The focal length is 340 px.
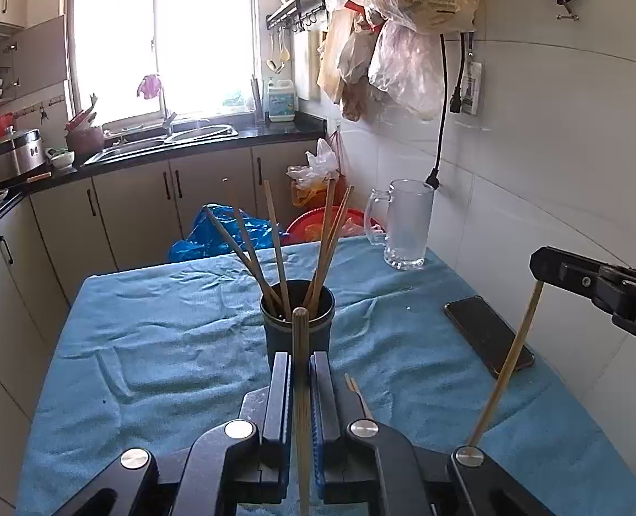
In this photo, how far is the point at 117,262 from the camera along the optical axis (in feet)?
4.75

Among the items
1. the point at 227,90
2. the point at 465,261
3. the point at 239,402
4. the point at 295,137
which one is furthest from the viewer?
the point at 227,90

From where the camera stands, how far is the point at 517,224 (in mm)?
582

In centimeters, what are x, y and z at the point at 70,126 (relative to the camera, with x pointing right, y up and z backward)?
(-127.7, 71.1, -132.8)

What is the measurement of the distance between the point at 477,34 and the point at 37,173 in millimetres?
1765

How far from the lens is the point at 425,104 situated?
0.70 m

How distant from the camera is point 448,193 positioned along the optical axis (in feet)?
2.55

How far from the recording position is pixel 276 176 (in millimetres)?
1522

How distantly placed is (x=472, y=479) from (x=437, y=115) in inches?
31.13

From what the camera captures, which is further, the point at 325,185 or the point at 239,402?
the point at 325,185

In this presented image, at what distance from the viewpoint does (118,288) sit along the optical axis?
54.7 centimetres

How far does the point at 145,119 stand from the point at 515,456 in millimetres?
2184

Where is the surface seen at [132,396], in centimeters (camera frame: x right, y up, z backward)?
(-22.9, -17.0, -34.9)

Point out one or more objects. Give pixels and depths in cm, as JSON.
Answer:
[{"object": "dark cup", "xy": [280, 339], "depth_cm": 35.5}, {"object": "table", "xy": [150, 348], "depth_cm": 42.4}]

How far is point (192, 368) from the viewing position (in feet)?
1.31

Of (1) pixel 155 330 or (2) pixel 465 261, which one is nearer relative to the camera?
(1) pixel 155 330

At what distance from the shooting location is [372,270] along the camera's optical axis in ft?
2.01

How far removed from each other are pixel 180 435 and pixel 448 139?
785 mm
